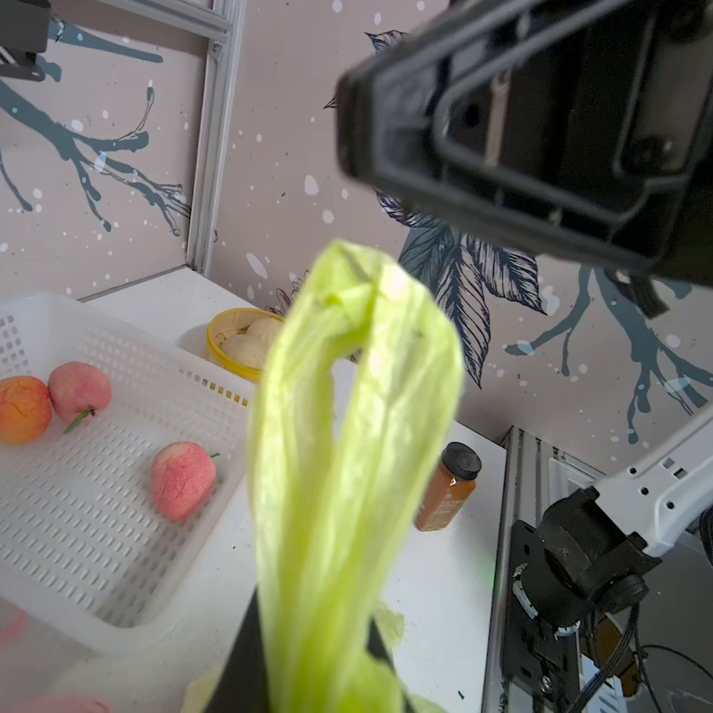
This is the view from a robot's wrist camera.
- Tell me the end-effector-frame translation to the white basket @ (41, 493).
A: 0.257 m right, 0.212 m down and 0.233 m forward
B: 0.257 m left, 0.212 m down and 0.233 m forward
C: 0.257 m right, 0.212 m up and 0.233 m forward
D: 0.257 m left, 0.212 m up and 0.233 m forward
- B: 0.257 m left, 0.212 m down and 0.233 m forward
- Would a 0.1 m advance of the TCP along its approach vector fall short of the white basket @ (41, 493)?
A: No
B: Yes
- B: Yes
